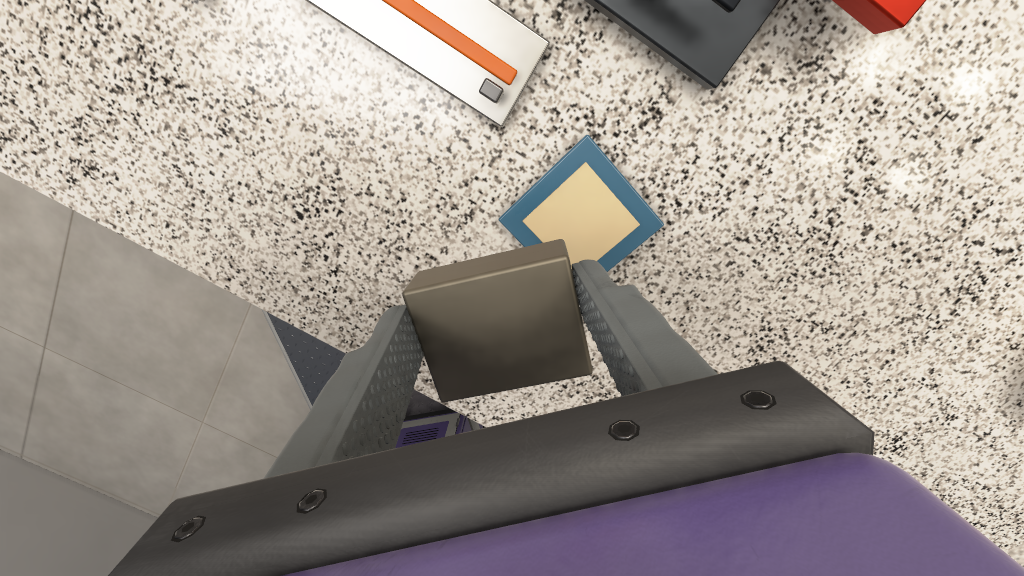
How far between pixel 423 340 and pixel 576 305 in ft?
0.217

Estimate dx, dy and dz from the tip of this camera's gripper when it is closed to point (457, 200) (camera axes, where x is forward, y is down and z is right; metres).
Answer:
(0.184, -0.084, -0.040)

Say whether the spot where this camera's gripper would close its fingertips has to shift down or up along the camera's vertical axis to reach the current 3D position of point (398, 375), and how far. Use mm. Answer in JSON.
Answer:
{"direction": "down", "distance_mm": 22}

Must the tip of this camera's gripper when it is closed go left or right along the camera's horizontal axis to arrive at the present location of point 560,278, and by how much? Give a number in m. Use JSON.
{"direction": "right", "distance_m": 0.026}

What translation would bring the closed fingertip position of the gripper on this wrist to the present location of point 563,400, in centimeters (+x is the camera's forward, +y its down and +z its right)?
(25.3, 10.6, 5.9)

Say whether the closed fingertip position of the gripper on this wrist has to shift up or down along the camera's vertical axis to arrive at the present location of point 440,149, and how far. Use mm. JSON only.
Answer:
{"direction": "up", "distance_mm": 123}

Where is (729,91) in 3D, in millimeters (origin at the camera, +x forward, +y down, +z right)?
(328, -150, 166)

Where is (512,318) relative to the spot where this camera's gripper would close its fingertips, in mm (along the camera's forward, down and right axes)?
(-8, 4, 7)

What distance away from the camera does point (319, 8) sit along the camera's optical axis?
315 millimetres

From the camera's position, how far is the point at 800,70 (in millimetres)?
320

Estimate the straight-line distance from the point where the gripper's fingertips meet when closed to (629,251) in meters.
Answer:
0.217

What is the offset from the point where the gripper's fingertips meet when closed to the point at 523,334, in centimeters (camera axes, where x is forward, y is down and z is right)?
(-0.6, 1.1, 1.2)

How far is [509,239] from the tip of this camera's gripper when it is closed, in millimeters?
201

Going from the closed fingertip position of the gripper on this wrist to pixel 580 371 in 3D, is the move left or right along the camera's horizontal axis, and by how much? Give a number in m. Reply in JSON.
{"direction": "right", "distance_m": 0.036}

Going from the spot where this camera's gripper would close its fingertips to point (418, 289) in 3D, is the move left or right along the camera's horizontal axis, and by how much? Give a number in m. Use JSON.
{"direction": "left", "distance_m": 0.031}

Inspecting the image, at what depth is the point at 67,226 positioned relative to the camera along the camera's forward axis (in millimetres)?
1388

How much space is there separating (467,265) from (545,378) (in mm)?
60

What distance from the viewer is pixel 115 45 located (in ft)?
1.110

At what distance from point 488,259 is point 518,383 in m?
0.056

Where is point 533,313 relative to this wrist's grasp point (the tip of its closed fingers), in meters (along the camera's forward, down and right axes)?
(-0.009, 0.002, 0.016)
